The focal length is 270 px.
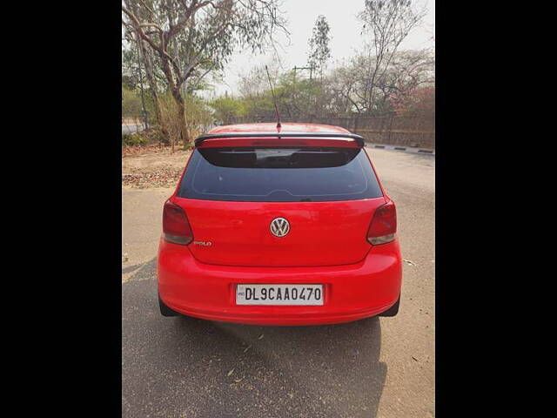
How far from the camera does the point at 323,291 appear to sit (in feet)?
5.32

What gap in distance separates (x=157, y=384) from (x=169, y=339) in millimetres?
391

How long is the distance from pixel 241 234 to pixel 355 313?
834 mm

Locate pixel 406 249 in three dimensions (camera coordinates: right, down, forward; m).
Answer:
(1.71, 0.54, 3.68)

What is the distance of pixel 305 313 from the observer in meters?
1.62

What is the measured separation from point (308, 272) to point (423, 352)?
44.5 inches

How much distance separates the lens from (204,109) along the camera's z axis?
14.8 meters

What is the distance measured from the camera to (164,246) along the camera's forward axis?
1.76 meters

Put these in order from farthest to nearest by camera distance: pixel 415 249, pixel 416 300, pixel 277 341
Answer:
1. pixel 415 249
2. pixel 416 300
3. pixel 277 341

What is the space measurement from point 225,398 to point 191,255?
84cm

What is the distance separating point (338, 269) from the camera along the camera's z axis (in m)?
1.64

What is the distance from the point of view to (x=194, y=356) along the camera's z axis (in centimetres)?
188

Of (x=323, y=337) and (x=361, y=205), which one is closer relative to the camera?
(x=361, y=205)

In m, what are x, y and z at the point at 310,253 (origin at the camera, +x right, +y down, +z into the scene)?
(0.19, 0.27, 1.63)

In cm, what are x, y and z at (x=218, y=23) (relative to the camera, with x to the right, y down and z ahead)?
(-298, -928, 1369)

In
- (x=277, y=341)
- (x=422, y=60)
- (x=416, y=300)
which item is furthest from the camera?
(x=422, y=60)

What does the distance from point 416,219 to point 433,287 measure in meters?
2.27

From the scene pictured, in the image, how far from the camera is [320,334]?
208cm

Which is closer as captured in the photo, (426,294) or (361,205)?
(361,205)

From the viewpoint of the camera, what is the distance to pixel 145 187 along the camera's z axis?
698 centimetres

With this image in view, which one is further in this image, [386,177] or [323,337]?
[386,177]

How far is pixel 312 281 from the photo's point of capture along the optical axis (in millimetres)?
1608

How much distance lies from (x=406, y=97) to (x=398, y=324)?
19957 mm
